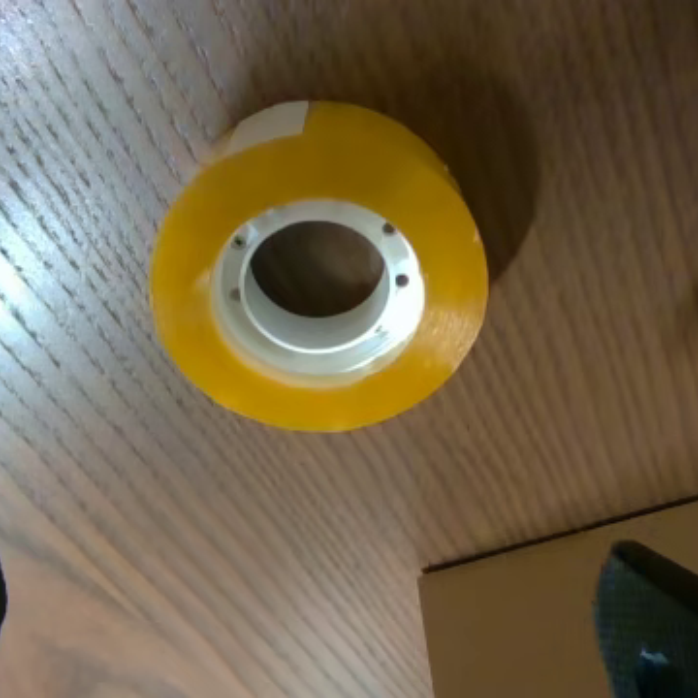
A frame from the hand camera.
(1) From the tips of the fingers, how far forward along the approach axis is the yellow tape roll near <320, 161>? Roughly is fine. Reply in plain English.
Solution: The approach-axis offset between the TCP and the yellow tape roll near <320, 161> is 22 mm.
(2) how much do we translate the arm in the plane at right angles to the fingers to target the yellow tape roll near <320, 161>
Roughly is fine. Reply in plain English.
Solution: Aligning the claw with the yellow tape roll near <320, 161> in the gripper frame takes 5 mm right and 57 mm up.
